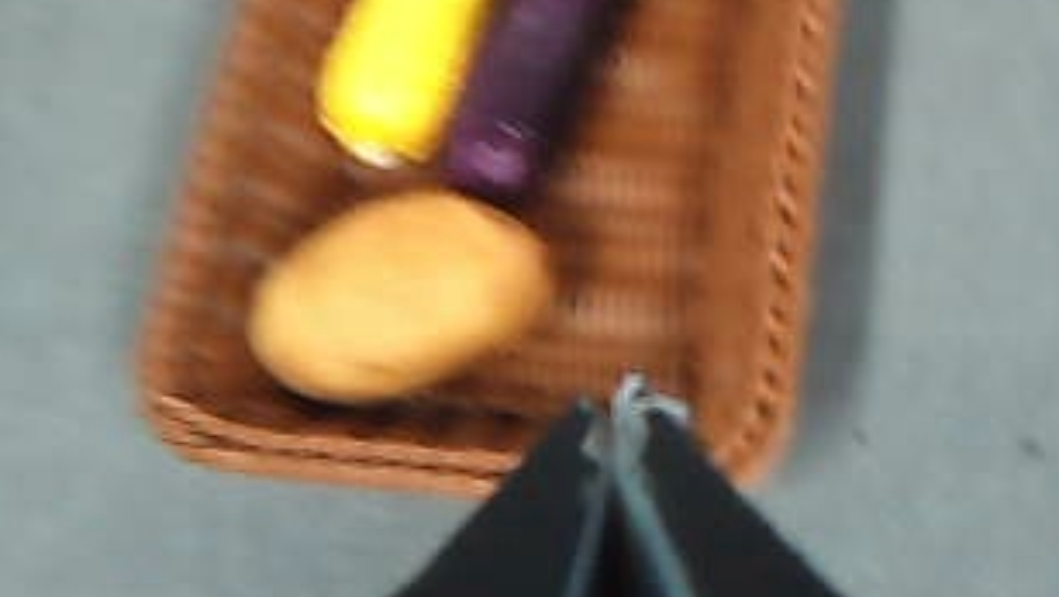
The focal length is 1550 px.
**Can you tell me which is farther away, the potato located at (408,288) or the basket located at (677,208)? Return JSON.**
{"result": "basket"}

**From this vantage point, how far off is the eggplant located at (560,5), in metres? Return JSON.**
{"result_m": 0.523}

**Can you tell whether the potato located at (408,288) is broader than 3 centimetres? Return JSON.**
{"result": true}

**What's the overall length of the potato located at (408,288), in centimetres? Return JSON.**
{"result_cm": 8.7}

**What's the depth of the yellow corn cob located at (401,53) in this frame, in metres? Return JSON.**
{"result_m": 0.515}

